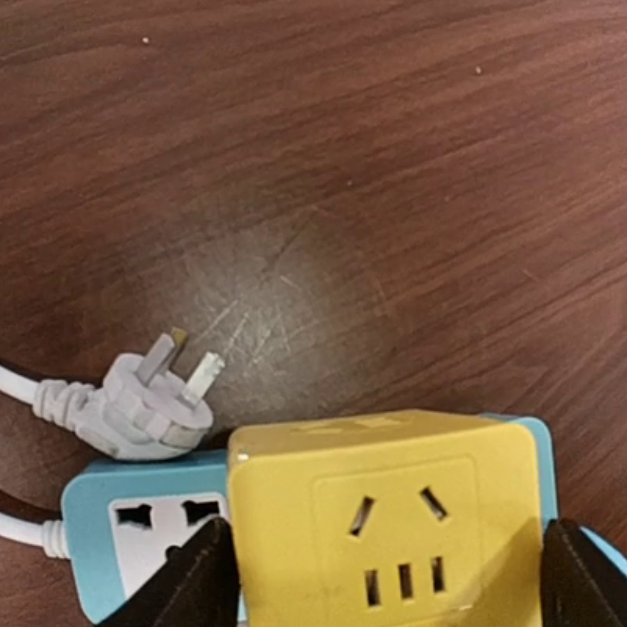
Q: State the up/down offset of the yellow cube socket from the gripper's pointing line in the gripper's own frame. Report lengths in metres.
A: Up: 0.013 m.
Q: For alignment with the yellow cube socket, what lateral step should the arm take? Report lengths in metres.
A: Right: 0.001 m.
